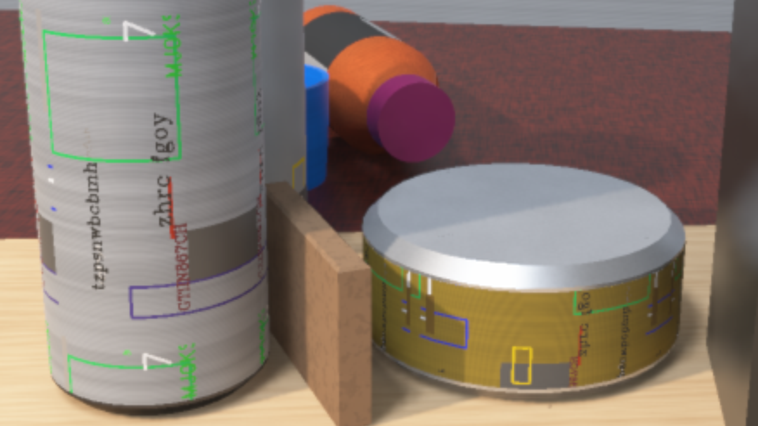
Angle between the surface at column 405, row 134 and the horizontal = 90 degrees
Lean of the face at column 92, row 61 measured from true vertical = 0 degrees
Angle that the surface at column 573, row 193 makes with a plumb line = 90 degrees
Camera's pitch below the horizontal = 20 degrees
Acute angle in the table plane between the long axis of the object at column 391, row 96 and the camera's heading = 19 degrees
